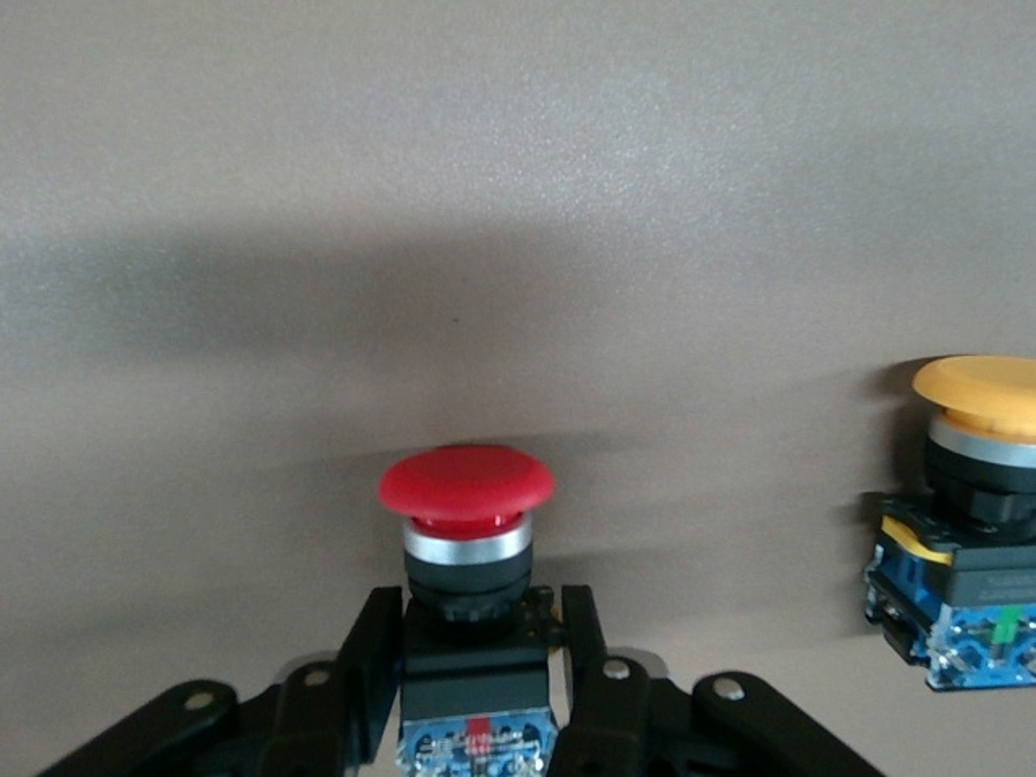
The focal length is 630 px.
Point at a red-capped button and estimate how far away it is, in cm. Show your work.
Pixel: (462, 492)
Opposite edges: (379, 492), (551, 492)
Size in pixels = 551 - 379 = 172 px
Actual size ~ 3.7 cm
Depth = focal length * actual size / size in pixels = 630 * 3.7 / 172 = 13.6 cm
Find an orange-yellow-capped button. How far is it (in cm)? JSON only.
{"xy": [988, 392], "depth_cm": 13.3}
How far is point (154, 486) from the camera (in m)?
0.15
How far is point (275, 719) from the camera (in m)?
0.10
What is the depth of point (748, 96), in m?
0.13
